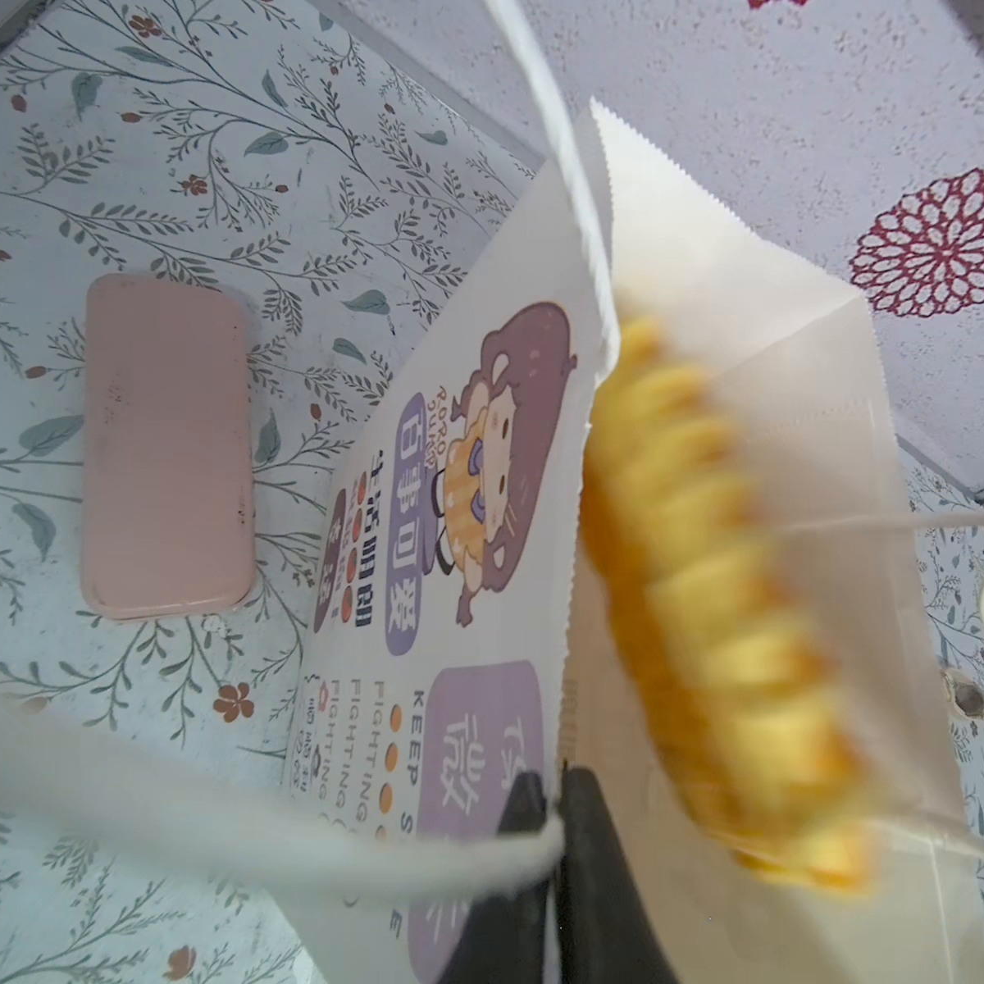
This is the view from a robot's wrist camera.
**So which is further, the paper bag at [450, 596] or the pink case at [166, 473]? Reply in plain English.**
Given the paper bag at [450, 596] and the pink case at [166, 473], the farther one from the lens is the pink case.

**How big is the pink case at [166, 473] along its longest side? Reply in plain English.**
The physical length of the pink case at [166, 473] comes to roughly 0.163 m.

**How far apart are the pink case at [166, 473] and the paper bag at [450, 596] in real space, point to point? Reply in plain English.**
A string stretched from the pink case at [166, 473] to the paper bag at [450, 596] would measure 0.213 m.

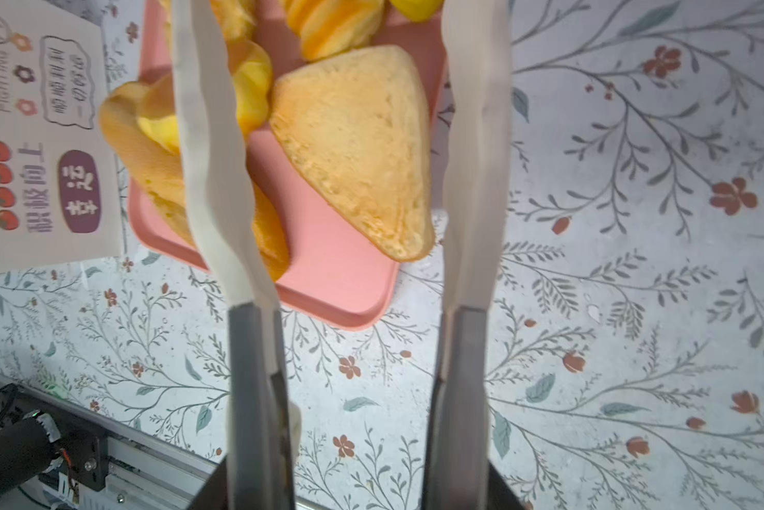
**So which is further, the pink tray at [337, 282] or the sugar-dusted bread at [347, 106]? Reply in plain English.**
Given the pink tray at [337, 282] and the sugar-dusted bread at [347, 106], the farther one from the lens is the pink tray.

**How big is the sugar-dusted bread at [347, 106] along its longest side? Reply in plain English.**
The physical length of the sugar-dusted bread at [347, 106] comes to roughly 0.115 m.

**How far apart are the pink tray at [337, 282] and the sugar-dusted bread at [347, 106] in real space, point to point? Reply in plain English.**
A string stretched from the pink tray at [337, 282] to the sugar-dusted bread at [347, 106] would measure 0.122 m.

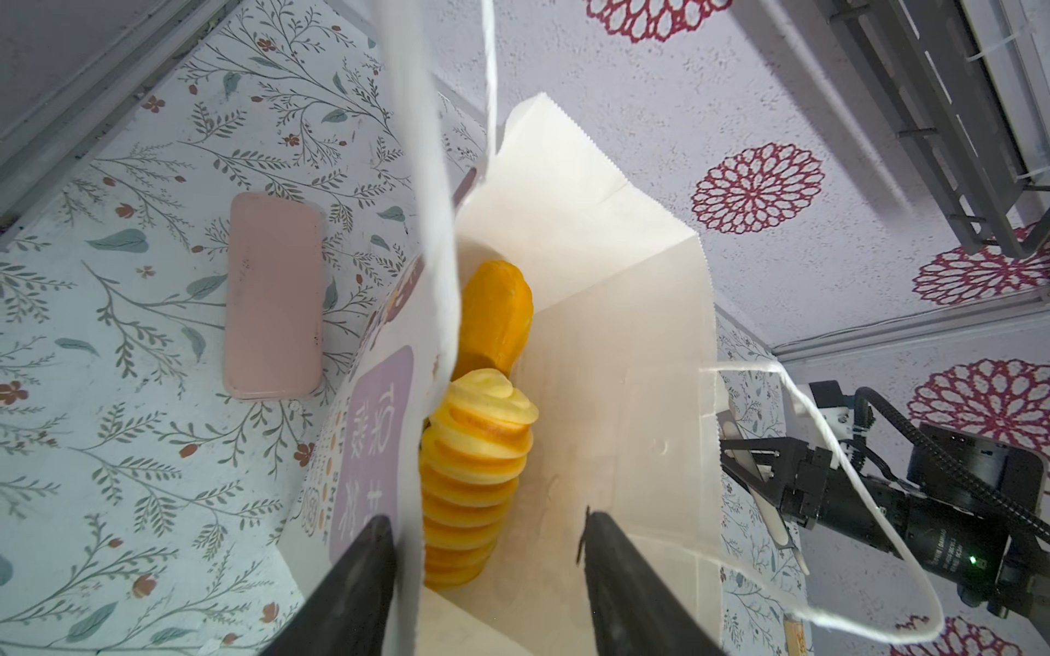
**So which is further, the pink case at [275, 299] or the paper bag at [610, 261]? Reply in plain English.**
Given the pink case at [275, 299] and the paper bag at [610, 261], the farther one from the lens is the pink case.

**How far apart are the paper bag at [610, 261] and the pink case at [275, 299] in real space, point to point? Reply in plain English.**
A string stretched from the paper bag at [610, 261] to the pink case at [275, 299] would measure 0.263 m.

